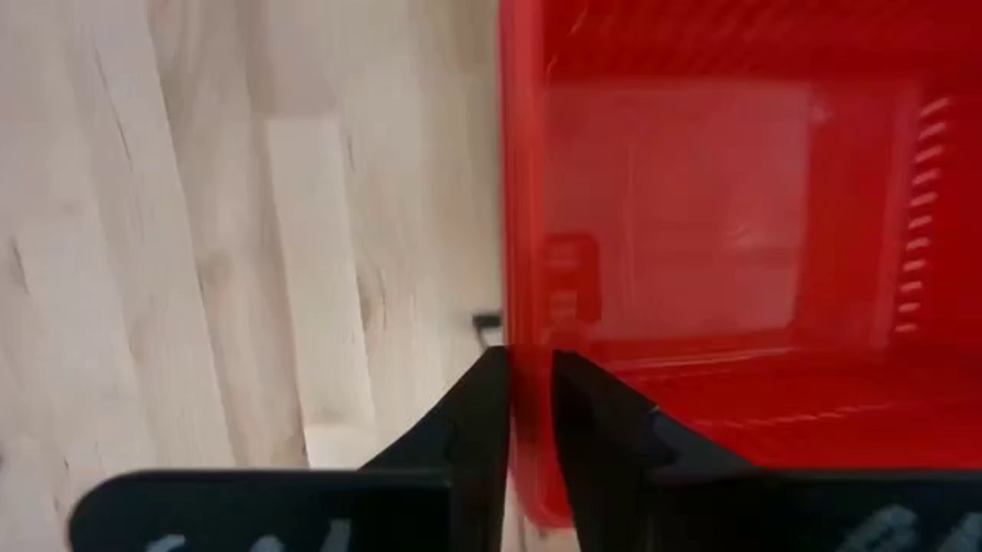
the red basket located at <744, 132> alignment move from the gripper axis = right 0.10m, up 0.04m
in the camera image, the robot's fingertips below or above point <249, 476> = above
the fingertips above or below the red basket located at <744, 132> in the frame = below
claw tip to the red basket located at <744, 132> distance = 0.17m
